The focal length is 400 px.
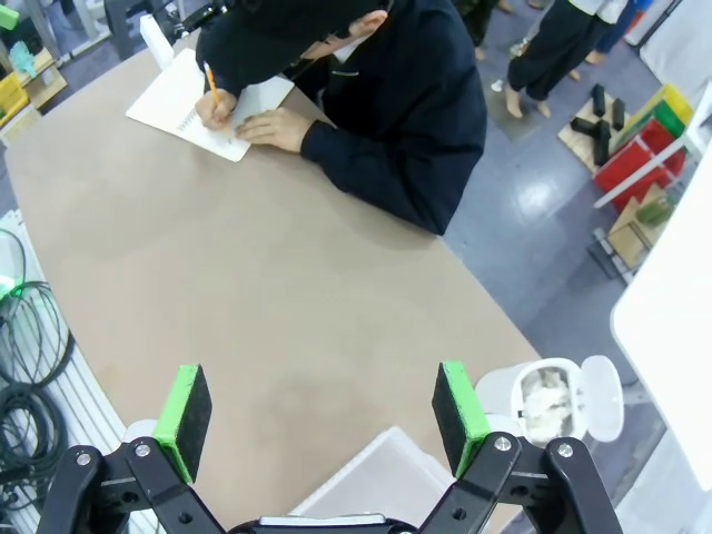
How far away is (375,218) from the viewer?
2.223 feet

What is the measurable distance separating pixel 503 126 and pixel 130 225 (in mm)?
1910

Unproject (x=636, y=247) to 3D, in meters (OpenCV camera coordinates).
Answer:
(1.387, -0.144, 1.668)

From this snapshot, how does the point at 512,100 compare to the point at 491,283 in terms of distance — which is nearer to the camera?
the point at 491,283

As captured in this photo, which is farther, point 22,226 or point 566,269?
point 566,269

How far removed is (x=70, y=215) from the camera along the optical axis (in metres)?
0.60

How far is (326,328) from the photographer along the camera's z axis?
0.61 m

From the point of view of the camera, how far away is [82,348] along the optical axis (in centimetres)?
54.5

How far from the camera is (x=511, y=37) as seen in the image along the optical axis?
7.329 feet

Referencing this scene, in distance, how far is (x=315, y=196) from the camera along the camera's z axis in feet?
2.21

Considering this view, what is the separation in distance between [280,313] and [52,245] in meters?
0.45

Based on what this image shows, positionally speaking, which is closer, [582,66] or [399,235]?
[399,235]

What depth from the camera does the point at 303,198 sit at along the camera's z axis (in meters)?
0.67

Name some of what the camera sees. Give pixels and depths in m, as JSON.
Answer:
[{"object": "wads", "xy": [546, 398], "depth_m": 0.499}]

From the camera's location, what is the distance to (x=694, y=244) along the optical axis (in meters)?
0.80

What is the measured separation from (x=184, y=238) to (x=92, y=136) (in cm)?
32.7

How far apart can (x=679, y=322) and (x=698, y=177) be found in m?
0.53

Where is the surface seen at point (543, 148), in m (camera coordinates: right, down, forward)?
(1.012, -0.693, 1.961)
